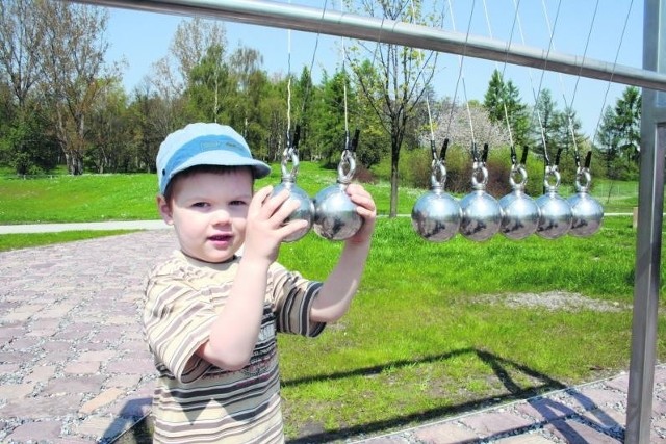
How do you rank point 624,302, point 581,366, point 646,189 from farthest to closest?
point 624,302 > point 581,366 > point 646,189

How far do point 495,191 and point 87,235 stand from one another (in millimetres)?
11198

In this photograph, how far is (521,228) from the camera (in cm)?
195

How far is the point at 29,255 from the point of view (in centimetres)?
1108

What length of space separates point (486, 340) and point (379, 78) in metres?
8.40

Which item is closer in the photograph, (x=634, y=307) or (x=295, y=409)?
(x=634, y=307)

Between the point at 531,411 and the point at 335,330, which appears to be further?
the point at 335,330

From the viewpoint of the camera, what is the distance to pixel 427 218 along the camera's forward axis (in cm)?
176

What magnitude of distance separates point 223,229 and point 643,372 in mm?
2343

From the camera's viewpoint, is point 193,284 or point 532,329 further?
point 532,329

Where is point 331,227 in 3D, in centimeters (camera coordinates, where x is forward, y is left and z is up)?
(154, 0, -1)

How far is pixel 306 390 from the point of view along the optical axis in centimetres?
433

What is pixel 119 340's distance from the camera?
18.7 ft

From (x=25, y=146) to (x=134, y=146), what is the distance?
8308mm

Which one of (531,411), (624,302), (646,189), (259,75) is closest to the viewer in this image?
(646,189)

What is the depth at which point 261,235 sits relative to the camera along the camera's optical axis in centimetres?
141

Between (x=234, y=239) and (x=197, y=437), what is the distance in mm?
584

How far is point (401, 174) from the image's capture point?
26734 mm

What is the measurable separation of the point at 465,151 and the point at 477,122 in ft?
21.8

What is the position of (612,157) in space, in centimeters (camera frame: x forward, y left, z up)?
(1060, -503, 116)

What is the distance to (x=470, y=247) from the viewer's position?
35.0ft

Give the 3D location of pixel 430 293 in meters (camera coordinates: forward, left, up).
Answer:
(7.54, -1.25, -0.92)

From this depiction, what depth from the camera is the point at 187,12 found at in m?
1.45
